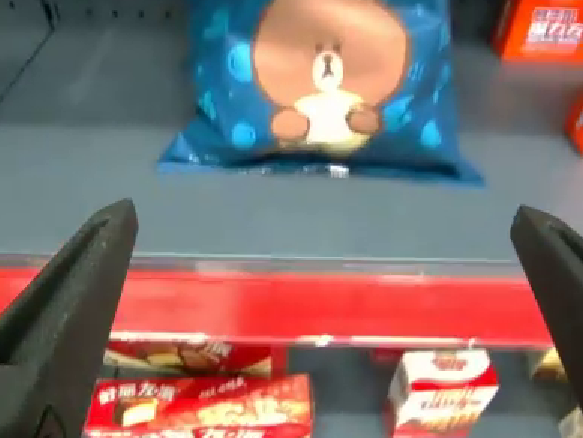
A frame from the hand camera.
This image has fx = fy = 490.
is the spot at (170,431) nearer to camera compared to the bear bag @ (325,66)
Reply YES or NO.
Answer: NO
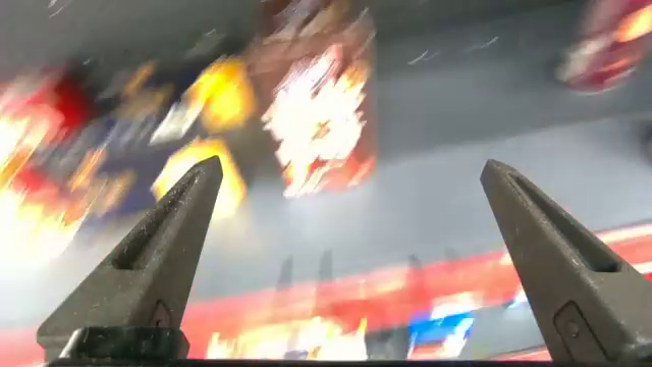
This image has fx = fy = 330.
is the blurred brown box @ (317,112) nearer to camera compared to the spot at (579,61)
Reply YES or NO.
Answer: YES
